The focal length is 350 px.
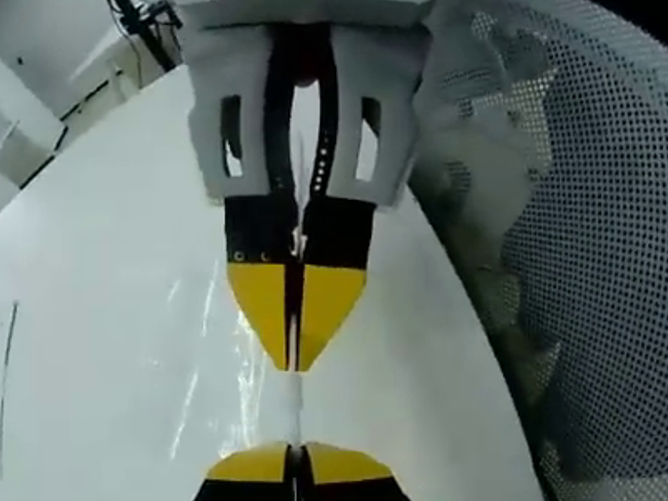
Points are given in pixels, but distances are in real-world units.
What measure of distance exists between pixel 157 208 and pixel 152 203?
18 millimetres

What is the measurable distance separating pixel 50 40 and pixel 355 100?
4878 mm

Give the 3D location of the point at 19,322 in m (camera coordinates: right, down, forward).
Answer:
(-0.480, 0.100, 0.374)

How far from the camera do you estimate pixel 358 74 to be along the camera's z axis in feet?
0.348

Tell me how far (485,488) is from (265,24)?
0.790 ft

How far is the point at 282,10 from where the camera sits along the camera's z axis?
87mm

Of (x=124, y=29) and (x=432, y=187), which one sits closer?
(x=432, y=187)

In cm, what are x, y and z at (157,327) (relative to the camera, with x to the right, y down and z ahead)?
(-15.7, 6.7, 28.4)

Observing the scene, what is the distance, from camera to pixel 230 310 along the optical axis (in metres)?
0.269

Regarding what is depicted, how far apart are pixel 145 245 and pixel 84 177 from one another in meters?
0.329

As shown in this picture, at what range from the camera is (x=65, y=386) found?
0.280 metres

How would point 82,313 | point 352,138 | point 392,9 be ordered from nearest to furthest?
point 392,9
point 352,138
point 82,313

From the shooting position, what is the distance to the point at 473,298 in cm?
22.7

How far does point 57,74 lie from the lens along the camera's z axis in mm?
2960

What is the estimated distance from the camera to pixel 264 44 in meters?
0.100

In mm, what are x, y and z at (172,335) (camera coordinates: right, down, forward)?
(-137, 71, 273)

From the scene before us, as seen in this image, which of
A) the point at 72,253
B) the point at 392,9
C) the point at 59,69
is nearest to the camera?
the point at 392,9

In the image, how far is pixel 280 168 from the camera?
0.422ft

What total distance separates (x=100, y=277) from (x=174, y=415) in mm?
213

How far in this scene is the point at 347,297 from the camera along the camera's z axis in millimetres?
134

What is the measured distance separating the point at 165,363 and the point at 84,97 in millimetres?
4811

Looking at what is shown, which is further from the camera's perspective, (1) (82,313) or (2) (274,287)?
(1) (82,313)

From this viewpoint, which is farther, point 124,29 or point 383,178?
point 124,29
